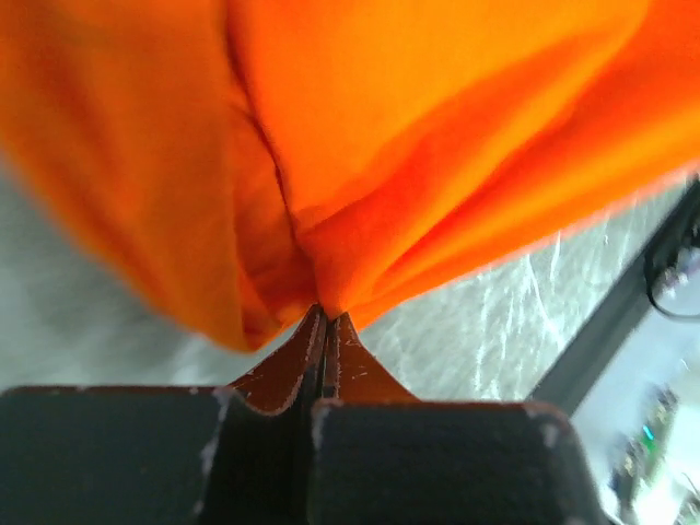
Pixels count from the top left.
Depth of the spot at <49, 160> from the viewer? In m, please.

0.103 m

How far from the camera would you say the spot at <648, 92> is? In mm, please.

169 mm

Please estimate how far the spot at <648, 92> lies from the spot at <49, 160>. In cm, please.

20.8 cm

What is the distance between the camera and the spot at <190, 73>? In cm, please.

11.2 cm

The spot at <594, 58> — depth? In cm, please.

16.7 cm

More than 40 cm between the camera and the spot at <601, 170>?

No

